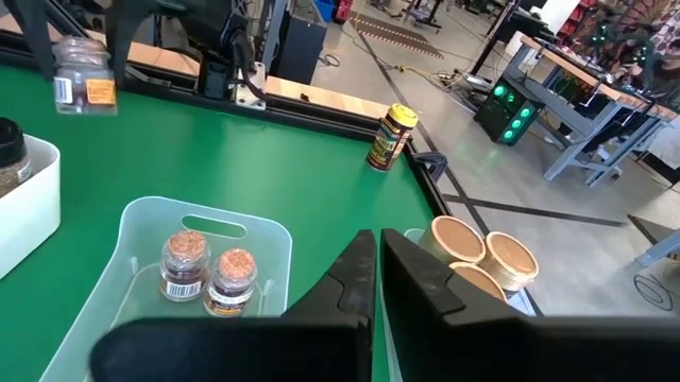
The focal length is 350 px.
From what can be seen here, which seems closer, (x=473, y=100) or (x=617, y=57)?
(x=617, y=57)

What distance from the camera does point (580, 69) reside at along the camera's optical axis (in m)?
2.493

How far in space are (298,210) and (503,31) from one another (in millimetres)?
3980

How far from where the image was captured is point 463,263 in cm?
31.2

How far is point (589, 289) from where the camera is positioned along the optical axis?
79.26 inches

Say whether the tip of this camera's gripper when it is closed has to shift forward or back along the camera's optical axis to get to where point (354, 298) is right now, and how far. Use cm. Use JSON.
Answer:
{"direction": "back", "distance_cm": 4.5}

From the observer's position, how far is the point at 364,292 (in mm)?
67

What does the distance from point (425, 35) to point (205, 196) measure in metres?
5.579

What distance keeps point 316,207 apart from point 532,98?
10.385 feet

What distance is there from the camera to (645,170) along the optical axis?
4.162 meters

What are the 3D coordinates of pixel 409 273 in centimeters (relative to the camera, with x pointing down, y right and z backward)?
(1.8, 1.6, -7.5)

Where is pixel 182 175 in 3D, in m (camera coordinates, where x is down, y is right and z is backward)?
(-0.016, -0.198, -0.439)

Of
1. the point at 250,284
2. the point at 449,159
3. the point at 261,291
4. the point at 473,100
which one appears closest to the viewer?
the point at 250,284

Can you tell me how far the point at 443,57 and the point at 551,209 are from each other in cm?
302.2

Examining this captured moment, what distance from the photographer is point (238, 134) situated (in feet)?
1.791

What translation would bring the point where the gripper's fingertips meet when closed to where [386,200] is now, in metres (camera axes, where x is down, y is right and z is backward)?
(0.000, 0.066, -0.435)

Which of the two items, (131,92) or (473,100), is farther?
(473,100)

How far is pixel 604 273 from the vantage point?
2196 millimetres

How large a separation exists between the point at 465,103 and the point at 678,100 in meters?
1.705

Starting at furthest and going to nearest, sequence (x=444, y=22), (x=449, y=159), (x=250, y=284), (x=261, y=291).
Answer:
(x=444, y=22)
(x=449, y=159)
(x=261, y=291)
(x=250, y=284)

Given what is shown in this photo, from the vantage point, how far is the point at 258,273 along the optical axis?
34.1 cm

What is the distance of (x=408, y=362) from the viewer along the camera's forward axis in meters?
0.078

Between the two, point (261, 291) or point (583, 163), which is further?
point (583, 163)

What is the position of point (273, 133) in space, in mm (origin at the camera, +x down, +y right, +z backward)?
(-93, -108, -581)

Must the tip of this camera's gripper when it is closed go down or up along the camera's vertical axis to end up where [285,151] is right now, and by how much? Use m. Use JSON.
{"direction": "up", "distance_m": 0.078}

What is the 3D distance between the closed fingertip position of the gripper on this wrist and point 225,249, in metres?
0.248

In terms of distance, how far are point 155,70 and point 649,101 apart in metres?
3.250
